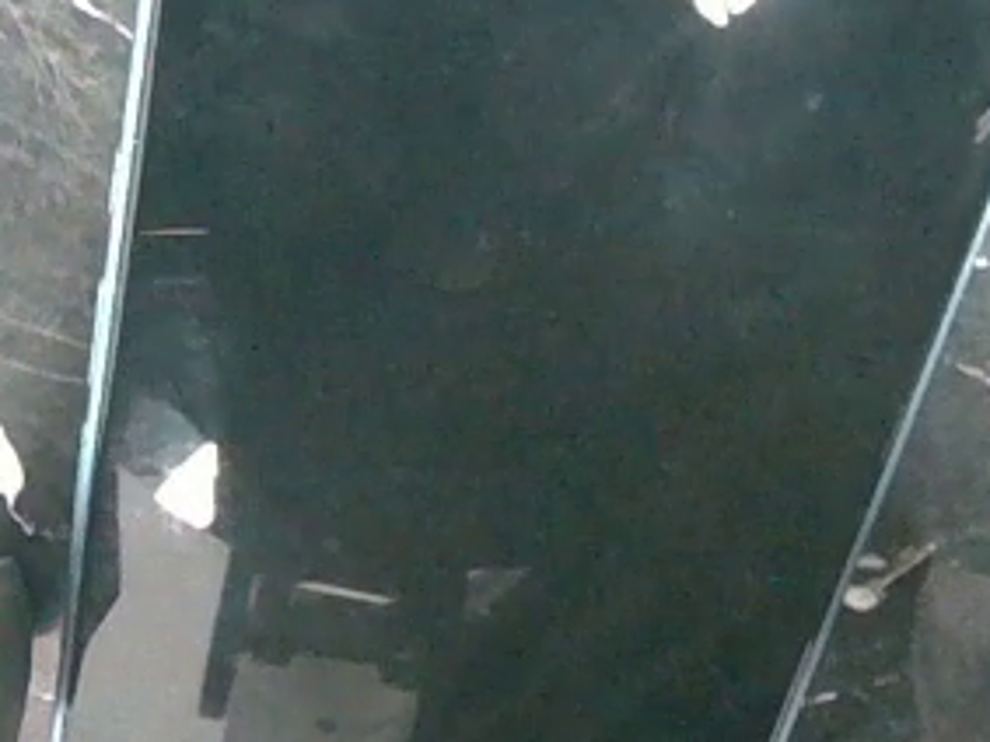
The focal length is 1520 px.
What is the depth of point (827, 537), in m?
0.151
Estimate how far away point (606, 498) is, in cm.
14.8
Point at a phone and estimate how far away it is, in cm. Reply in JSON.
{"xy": [575, 110], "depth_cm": 13.1}
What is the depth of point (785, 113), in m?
0.132
